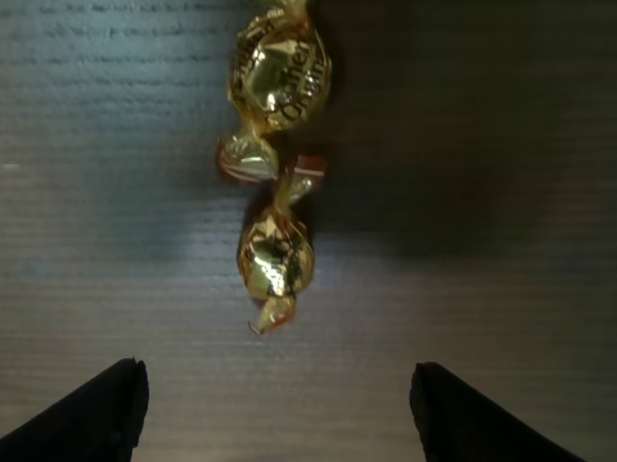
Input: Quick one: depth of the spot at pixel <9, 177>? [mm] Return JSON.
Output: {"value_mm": 108}
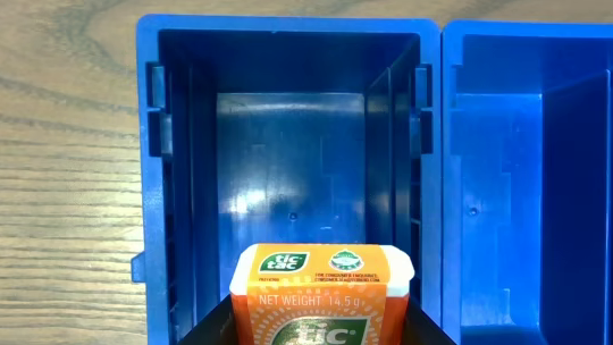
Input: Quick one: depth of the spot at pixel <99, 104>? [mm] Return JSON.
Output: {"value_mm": 200}
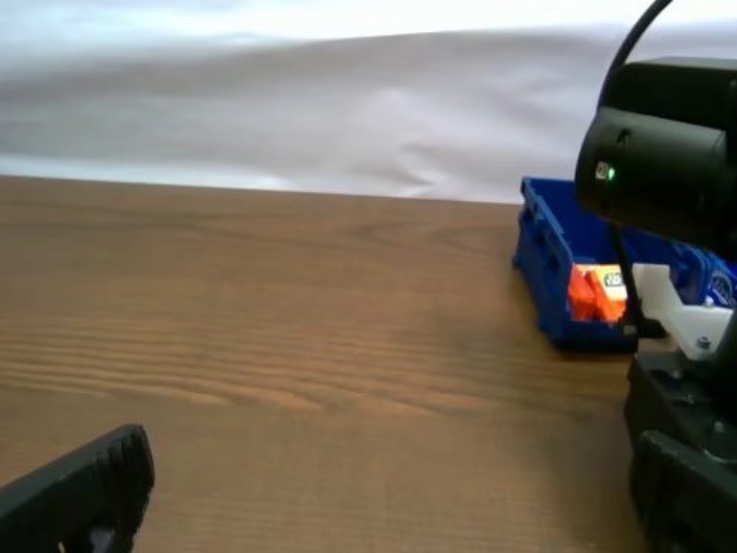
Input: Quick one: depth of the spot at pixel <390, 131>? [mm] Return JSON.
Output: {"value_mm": 574}
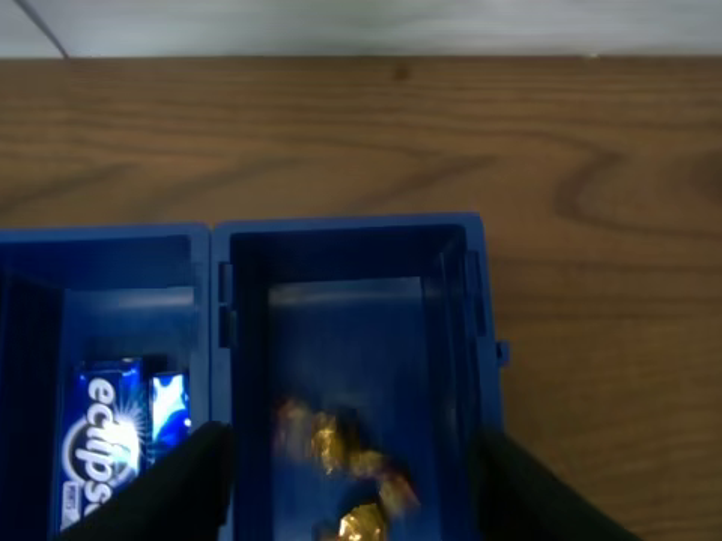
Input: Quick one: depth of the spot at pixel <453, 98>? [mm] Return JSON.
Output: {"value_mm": 290}
